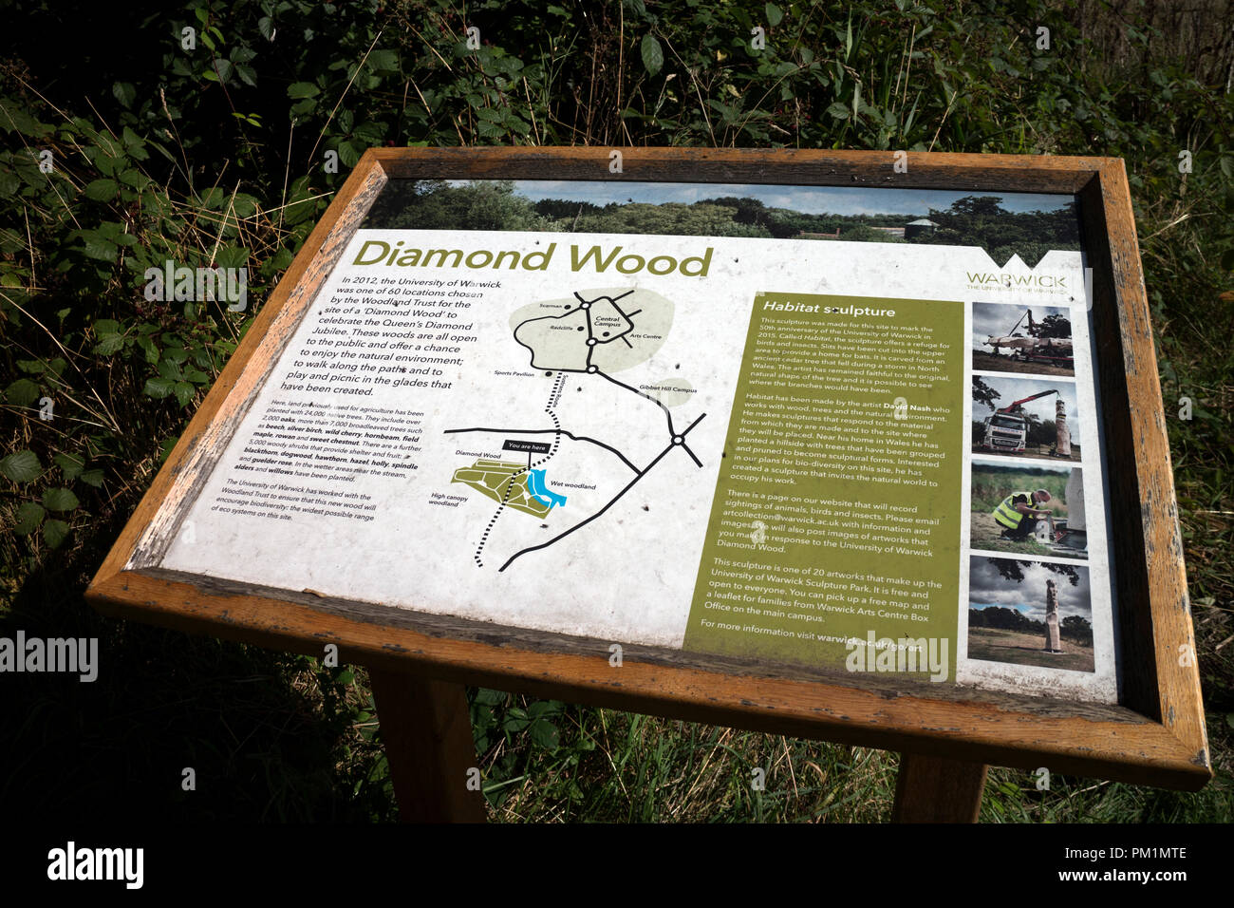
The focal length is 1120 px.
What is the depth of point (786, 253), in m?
1.114
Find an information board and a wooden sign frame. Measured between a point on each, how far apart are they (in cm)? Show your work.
Information board: pixel (704, 452), depth ≈ 99.4 cm
Wooden sign frame: pixel (743, 685), depth ≈ 86.3 cm
Gap across the image ≈ 18.0 cm
Depth gap = 99.4 - 86.3 = 13.1 cm
Straight-line distance = sqrt(gap across the image^2 + depth gap^2) = sqrt(18.0^2 + 13.1^2) = 22.3 cm
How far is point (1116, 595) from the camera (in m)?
0.869
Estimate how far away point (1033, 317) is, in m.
1.016
